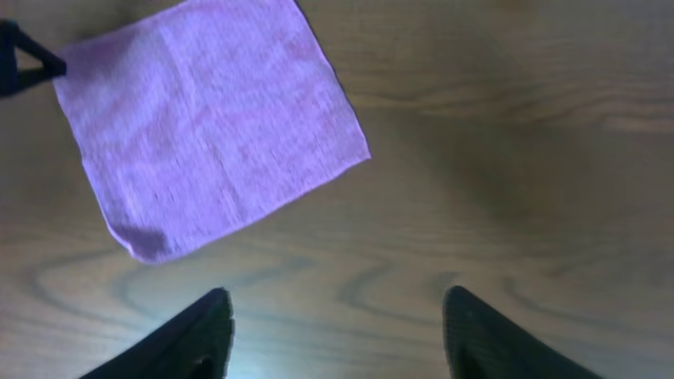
Q: Am I to the right of the purple cloth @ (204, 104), meaning I should slide left? Return a boolean.
A: True
Q: How far should I advance the hand so its fingertips are level with the purple cloth (cm)? Number only.
A: 32.7
